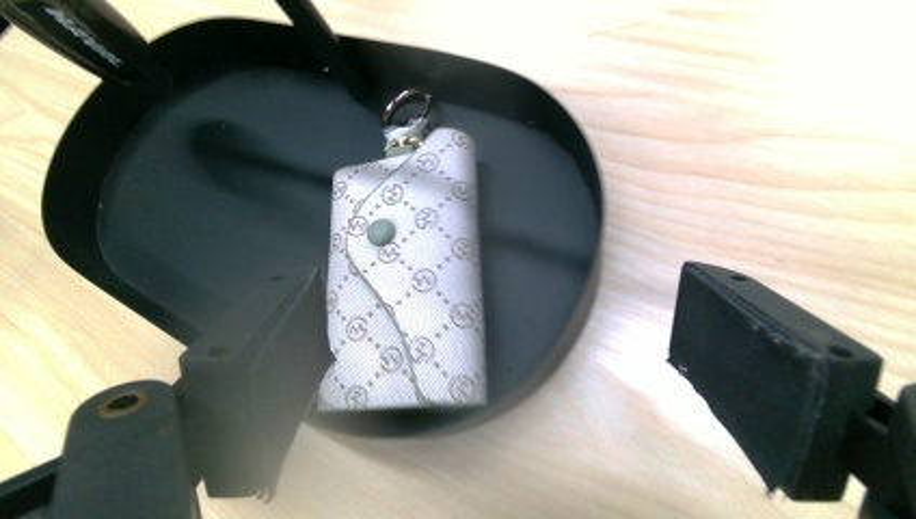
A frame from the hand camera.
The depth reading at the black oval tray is 18.9 centimetres.
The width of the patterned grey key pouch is 5.9 centimetres.
